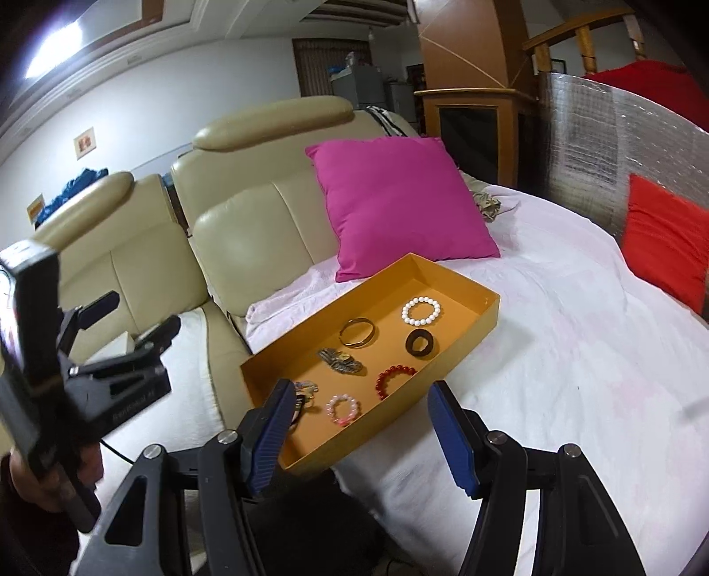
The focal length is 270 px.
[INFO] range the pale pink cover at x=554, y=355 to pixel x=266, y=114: 87.1 cm
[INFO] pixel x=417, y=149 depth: 57.3 cm
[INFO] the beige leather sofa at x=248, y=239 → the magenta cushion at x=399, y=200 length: 34.7 cm
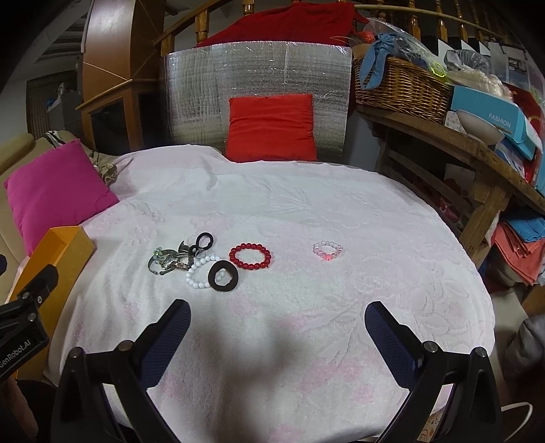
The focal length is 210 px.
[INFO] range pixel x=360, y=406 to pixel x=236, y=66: 124.0 cm
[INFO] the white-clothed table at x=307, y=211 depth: 44.3 cm
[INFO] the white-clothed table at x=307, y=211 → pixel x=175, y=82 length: 104.4 cm
